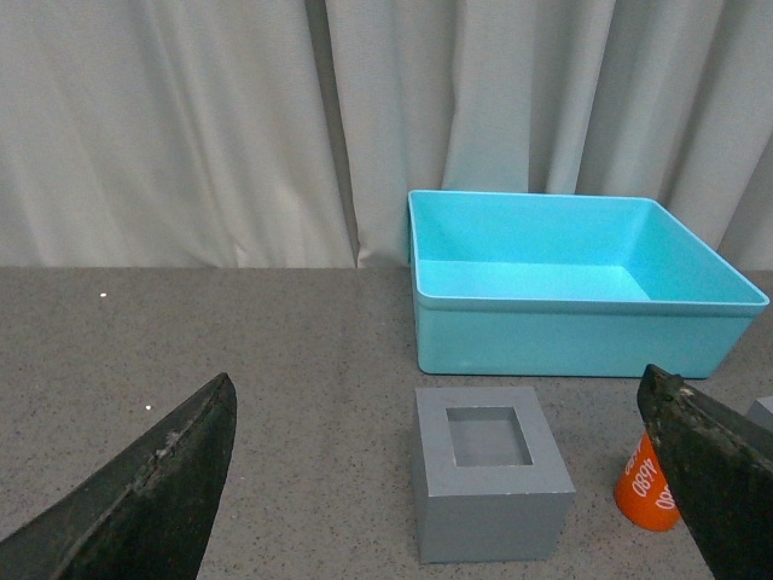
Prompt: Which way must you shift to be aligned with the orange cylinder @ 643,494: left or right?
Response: right

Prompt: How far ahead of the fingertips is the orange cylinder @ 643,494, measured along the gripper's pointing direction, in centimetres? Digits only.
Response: 14.7

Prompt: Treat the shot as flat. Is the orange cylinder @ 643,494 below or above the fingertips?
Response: below

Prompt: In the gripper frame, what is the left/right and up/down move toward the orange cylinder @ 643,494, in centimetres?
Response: right 17.4, down 22.7

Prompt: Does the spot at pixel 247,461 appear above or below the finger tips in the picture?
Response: below

